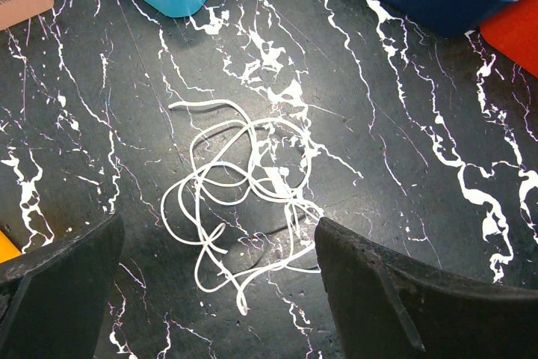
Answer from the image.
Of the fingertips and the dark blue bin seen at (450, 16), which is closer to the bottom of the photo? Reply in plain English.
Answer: The fingertips are nearer the bottom of the photo than the dark blue bin seen at (450, 16).
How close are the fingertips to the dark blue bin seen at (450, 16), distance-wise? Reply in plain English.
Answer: That's about 9.6 in.
